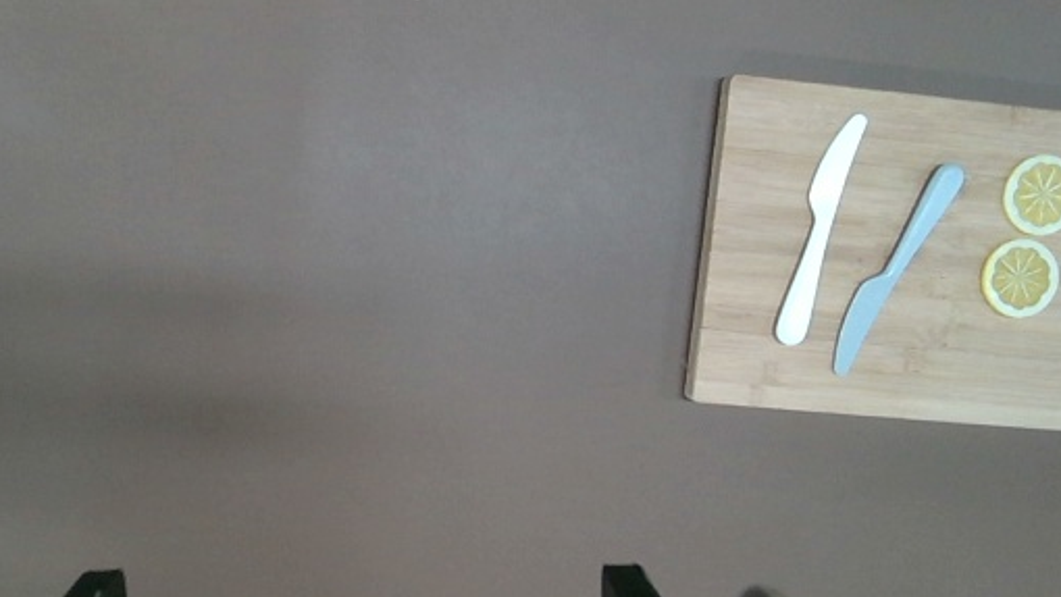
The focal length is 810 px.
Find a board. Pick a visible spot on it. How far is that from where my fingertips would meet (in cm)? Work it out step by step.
Where the fingertips would meet: pixel (363, 579), depth ≈ 16.4 cm
Board: pixel (941, 356), depth ≈ 59.8 cm
Ahead = object depth - fingertip depth = 59.8 - 16.4 = 43.4 cm
Right of the fingertips ≈ 40.4 cm
Down from the fingertips ≈ -0.7 cm
Distance = √(ahead² + right² + down²) = √(43.4² + 40.4² + (-0.7)²) = 59.3 cm
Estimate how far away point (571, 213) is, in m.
0.58
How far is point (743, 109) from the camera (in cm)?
57.3
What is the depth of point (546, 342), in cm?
59.1
